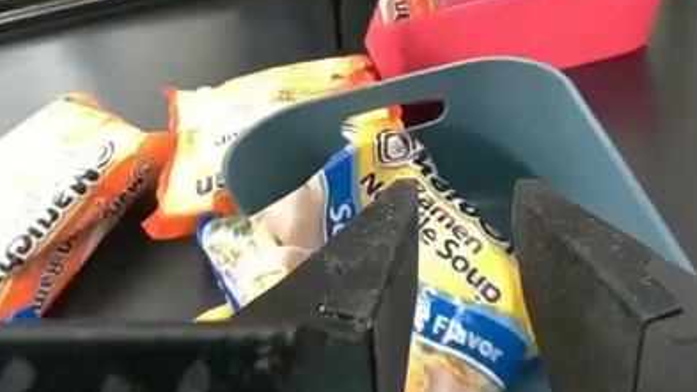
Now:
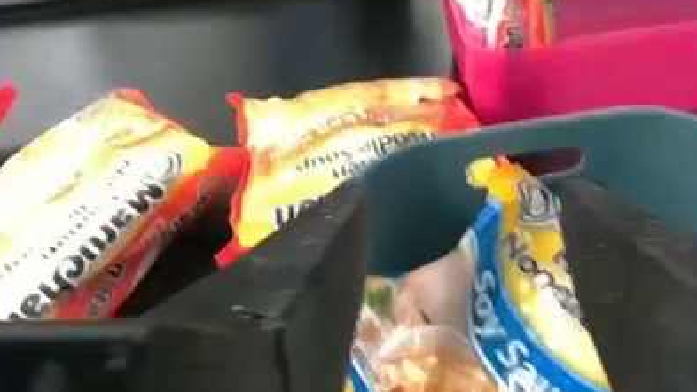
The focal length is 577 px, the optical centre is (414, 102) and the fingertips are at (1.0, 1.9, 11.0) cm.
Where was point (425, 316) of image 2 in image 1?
[278, 240]
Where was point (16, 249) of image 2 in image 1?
out of view
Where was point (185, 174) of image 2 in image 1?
[118, 158]
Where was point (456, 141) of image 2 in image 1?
[324, 102]
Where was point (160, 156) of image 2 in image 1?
[96, 145]
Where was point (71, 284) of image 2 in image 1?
[21, 259]
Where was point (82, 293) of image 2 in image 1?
[33, 267]
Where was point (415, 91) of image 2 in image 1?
[329, 69]
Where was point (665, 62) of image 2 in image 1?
[541, 19]
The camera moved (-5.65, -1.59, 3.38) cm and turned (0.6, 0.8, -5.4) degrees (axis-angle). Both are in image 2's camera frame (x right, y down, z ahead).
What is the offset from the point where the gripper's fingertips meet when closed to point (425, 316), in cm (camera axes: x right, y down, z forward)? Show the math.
In image 1: (278, 240)
Lens distortion: small
With the camera's turn undone = (278, 240) rotated by (-0.6, -0.8, 5.4) degrees = (256, 233)
Shift in x = 256 - 425 = -169 px
Pixels from centre = 256 - 414 = -158 px
Depth = (focal length * move right - pixels from centre * move ahead) / shift = (577 * (-5.65) - (-158) * 3.38) / (-169) = (-3260.05 - (-534.04)) / (-169) = -2726.01 / (-169) = 16.1 cm
Right of the camera = (x - centre x) * depth / focal length = (425 - 414) * 16.1 / 577 = 0.3 cm
Down from the camera = (y - centre y) * depth / focal length = (316 - 102) * 16.1 / 577 = 6.0 cm
Offset = (right, down, depth) - fingertips = (0.3, 6.0, 16.1) - (1.0, 1.9, 11.0) = (-0.7, 4.1, 5.1) cm
Would the fingertips close on that exact spot? no
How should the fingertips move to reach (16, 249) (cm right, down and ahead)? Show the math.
In image 1: out of view, so can't triangulate
Depth by eye ~ 24.8 cm
Right of the camera ~ -17.4 cm
Down from the camera ~ 6.4 cm
Offset = (right, down, depth) - fingertips = (-17.4, 6.4, 24.8) - (1.0, 1.9, 11.0) = (-18.4, 4.5, 13.8) cm
Would the fingertips close on that exact spot? no
